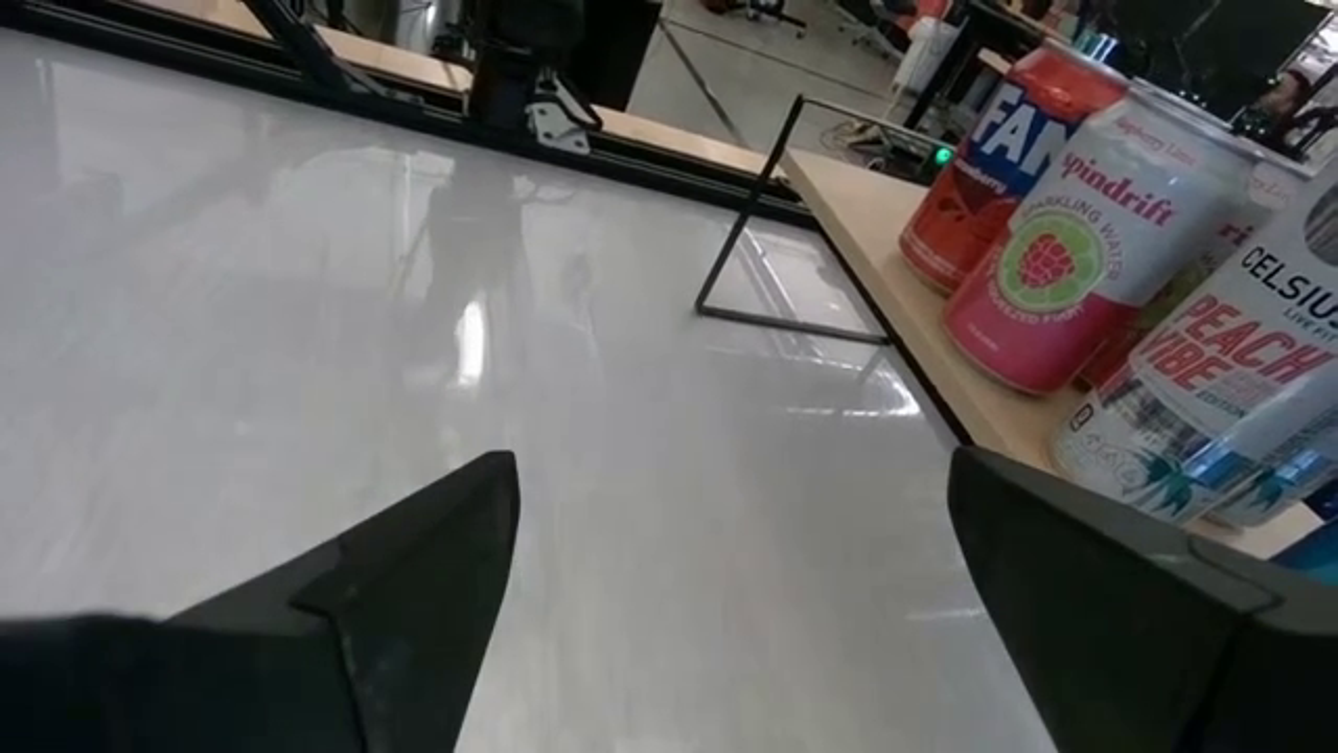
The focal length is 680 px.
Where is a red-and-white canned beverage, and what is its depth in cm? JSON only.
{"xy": [1121, 212], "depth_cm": 25.7}
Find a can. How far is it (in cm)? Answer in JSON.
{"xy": [1056, 86], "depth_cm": 30.2}
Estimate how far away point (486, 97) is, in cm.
59.3
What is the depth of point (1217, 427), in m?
0.226
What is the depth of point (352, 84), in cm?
55.9
